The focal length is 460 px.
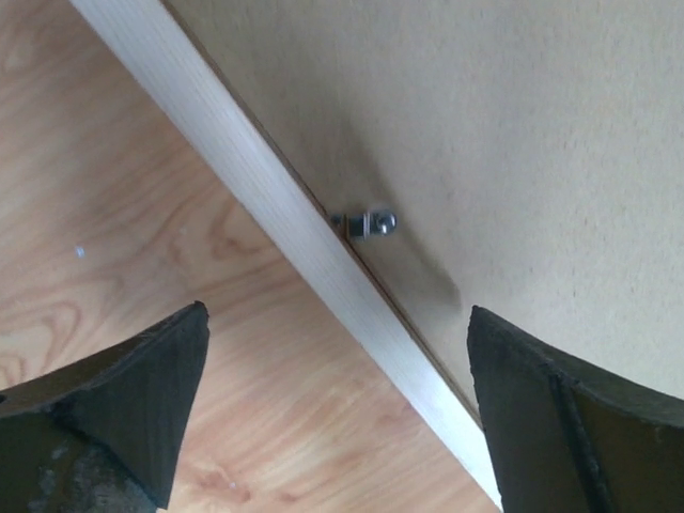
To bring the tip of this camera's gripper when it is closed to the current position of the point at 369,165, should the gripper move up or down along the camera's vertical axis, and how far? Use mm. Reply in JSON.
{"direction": "up", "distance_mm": 47}

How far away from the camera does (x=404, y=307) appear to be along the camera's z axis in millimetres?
167

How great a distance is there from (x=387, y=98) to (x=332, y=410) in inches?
4.78

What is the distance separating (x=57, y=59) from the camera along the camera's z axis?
0.116 metres

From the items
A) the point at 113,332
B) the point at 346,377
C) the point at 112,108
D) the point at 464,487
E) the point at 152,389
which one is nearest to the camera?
the point at 152,389

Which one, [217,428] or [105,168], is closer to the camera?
[105,168]

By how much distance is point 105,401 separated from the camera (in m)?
0.082

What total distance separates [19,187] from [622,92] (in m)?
0.181

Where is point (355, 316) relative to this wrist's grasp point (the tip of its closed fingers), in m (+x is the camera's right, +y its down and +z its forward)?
(0.006, 0.002, 0.012)

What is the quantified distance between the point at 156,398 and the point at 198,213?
0.058 meters

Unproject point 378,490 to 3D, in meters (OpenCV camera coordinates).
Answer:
(0.017, 0.109, 0.213)

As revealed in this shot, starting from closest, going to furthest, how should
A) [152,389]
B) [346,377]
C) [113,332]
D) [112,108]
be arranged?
[152,389], [112,108], [113,332], [346,377]

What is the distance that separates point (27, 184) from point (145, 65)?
50 mm

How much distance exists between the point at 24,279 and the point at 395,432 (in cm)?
15.0

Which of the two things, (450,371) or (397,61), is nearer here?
(397,61)

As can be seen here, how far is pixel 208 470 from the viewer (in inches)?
7.53

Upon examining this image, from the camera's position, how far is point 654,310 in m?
0.186

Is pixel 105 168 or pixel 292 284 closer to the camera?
pixel 105 168

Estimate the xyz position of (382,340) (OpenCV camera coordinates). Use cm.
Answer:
(1.4, 3.0, 16.7)

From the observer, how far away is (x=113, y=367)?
9.1 cm

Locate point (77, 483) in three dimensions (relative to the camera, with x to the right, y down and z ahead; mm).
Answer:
(-43, 37, 74)

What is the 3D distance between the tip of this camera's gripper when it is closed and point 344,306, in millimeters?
10

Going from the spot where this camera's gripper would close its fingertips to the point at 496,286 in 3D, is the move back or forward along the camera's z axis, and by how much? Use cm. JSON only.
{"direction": "forward", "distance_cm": 2.0}

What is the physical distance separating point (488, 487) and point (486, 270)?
113mm

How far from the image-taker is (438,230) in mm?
155

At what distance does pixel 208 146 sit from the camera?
126mm

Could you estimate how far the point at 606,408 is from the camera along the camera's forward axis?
0.074 meters
